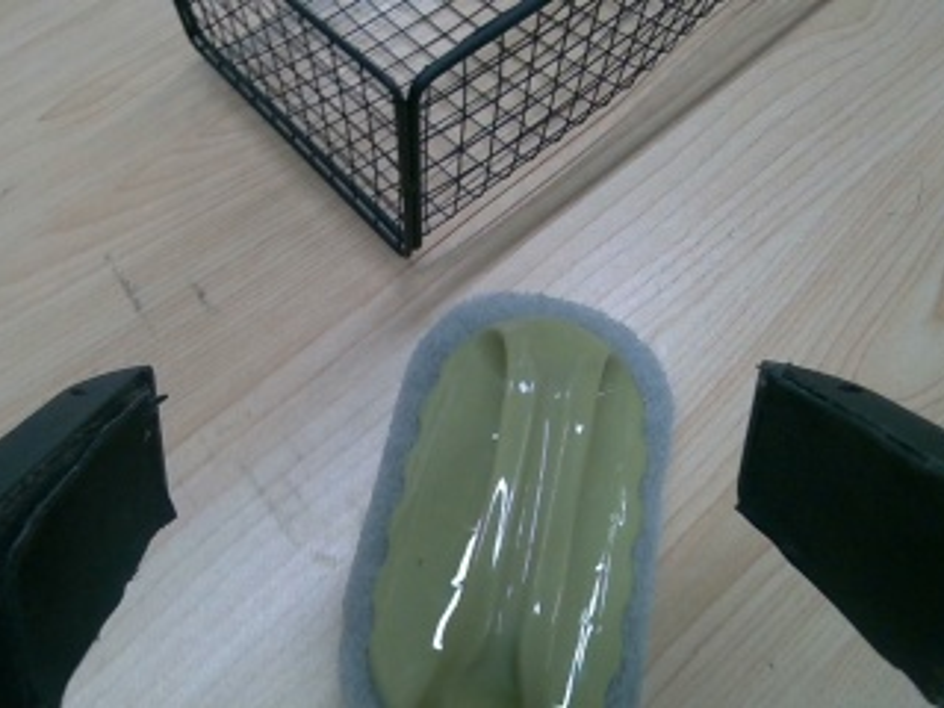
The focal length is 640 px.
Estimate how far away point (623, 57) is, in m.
0.256
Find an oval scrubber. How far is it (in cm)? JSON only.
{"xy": [500, 597], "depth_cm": 14.7}
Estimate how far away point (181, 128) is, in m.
0.263
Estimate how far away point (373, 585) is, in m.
0.170
